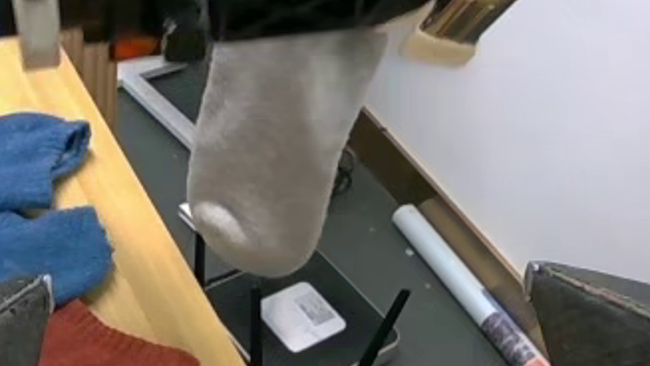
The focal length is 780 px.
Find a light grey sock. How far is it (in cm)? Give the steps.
Pixel: (277, 136)
Endpoints: (202, 103), (339, 156)
Span in the image = sqrt((339 - 202)**2 + (156 - 103)**2) = 147 px
Actual span ~ 5.4 cm
Distance = focal length * actual span / span in the image = 780 * 5.4 / 147 = 28.7 cm
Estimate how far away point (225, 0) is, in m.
0.197
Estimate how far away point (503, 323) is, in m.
1.181
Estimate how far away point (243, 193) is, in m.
0.300
